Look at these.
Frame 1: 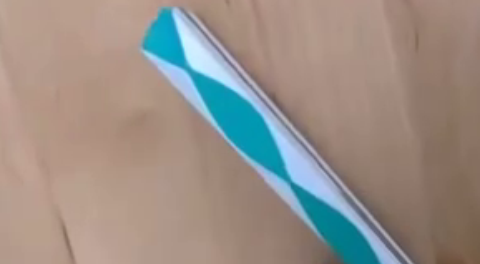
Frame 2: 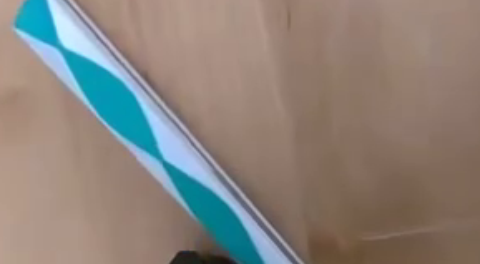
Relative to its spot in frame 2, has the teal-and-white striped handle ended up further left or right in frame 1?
right
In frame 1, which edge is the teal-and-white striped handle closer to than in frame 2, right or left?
right
